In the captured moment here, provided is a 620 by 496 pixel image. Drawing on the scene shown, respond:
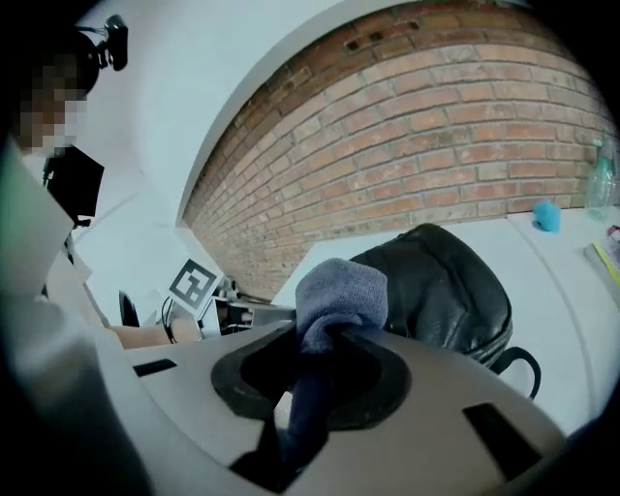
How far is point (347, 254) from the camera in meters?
0.540

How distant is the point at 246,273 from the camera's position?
4.848ft

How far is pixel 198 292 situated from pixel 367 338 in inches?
7.71

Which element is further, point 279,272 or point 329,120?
point 279,272

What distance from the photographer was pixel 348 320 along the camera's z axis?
0.282ft

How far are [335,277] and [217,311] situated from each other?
0.165 m

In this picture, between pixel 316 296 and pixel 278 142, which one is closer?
pixel 316 296

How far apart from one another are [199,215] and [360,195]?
5.060 feet

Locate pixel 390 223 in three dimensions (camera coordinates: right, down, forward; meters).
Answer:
(0.296, -0.095, 0.502)

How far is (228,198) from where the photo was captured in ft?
2.840

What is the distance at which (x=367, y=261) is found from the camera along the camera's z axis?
0.273 metres

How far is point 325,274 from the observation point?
3.80 inches

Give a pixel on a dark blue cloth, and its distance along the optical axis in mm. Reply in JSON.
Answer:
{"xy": [342, 290], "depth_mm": 90}

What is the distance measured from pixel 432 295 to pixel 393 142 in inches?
17.10

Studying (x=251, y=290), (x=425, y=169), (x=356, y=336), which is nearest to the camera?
(x=356, y=336)

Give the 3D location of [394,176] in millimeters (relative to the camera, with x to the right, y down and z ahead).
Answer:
(267, -231, 404)

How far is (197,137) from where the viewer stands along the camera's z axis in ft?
1.541

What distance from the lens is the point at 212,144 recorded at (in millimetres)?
558
